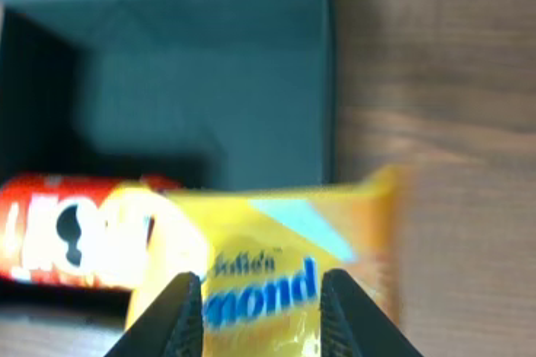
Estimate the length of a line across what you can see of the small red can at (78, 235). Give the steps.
True size ≈ 6.1 cm
Edges: (77, 286), (80, 177)
Apparent size = √((80 − 77)² + (286 − 177)²) = 109 px
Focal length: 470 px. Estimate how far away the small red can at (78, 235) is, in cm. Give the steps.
Depth = focal length × true size ÷ apparent size = 470 × 6.1 ÷ 109 = 26.3 cm
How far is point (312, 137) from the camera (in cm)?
31.1
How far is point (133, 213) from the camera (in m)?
0.254
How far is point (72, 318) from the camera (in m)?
0.246
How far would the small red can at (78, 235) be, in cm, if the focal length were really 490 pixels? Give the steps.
Depth = focal length × true size ÷ apparent size = 490 × 6.1 ÷ 109 = 27.4 cm
